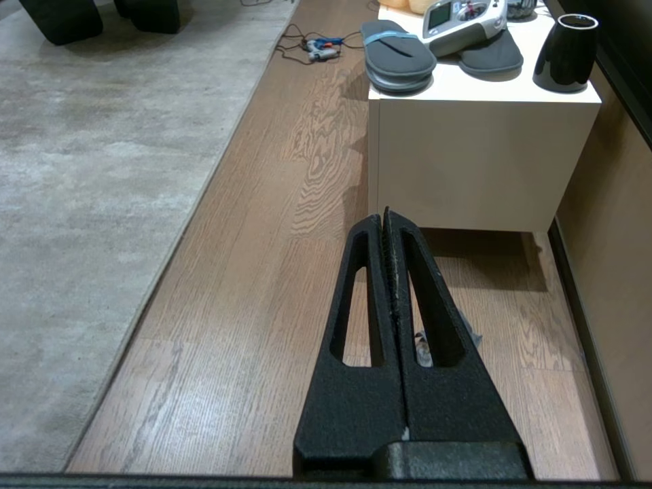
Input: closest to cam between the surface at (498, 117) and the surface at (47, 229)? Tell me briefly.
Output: Going with the surface at (498, 117).
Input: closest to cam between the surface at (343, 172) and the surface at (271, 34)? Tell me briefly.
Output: Going with the surface at (343, 172).
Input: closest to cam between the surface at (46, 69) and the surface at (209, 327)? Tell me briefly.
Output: Going with the surface at (209, 327).
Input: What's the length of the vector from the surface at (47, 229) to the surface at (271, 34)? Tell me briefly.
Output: About 127.5 centimeters apart.
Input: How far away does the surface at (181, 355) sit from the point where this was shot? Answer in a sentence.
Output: It's roughly 88.7 centimeters from the lens.
